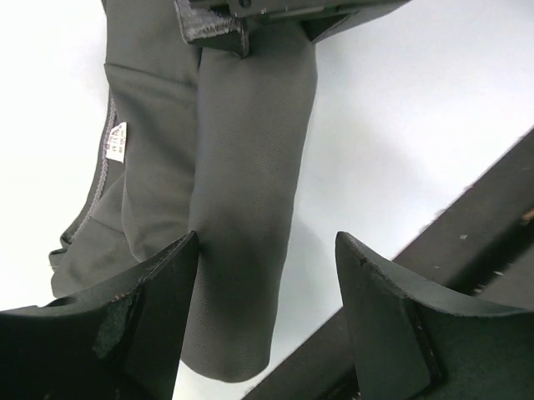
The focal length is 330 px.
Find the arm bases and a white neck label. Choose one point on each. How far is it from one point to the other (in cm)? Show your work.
Arm bases: at (492, 209), depth ≈ 18.2 cm
White neck label: at (115, 140), depth ≈ 20.9 cm
Offset in the image plane ≈ 22.9 cm
Depth offset = 20.9 − 18.2 = 2.7 cm
Distance = √(offset in the image plane² + depth offset²) = √(22.9² + 2.7²) = 23.1 cm
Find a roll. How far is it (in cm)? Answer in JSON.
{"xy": [246, 167], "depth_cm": 15.6}
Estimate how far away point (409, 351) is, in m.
0.074
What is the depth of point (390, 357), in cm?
8.6
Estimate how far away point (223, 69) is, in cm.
16.4
